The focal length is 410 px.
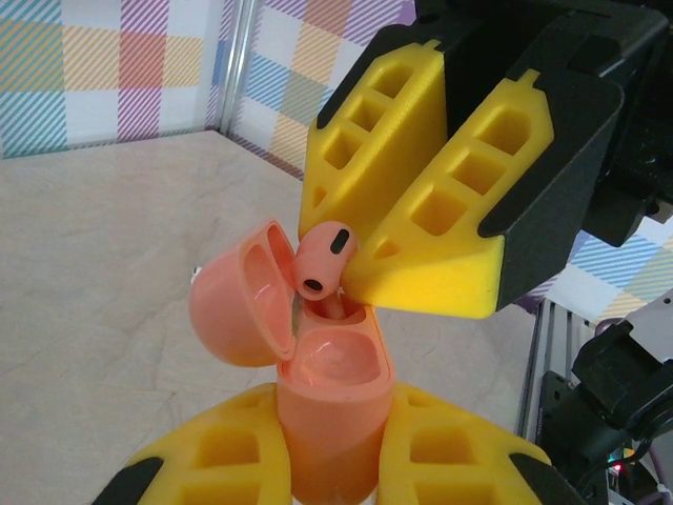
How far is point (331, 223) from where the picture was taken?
0.10 meters

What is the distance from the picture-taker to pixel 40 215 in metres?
0.48

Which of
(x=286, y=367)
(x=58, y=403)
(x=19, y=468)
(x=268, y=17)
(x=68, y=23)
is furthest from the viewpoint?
(x=268, y=17)

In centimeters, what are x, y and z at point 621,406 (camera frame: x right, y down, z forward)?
(25.8, 13.5, 36.1)

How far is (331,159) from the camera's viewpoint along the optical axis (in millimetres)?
117

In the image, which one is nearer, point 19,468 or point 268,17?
point 19,468

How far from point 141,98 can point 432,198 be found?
2.467ft

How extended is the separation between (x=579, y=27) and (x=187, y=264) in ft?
1.53

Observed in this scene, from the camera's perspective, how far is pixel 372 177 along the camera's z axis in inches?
4.42

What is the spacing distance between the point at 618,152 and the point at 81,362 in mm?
391

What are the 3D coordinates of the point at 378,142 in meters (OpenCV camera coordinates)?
(0.012, -0.029, 0.108)

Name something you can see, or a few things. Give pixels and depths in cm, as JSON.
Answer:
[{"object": "earbud", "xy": [324, 260], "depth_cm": 9.9}, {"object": "salmon-pink charging case", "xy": [335, 390], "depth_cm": 6.5}]

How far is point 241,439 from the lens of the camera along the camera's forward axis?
0.07 meters

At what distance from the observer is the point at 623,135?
4.12 inches

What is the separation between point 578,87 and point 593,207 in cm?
5.5

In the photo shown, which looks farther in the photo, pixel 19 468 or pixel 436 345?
pixel 436 345

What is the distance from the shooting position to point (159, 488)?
5.4cm

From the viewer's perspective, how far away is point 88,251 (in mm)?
455
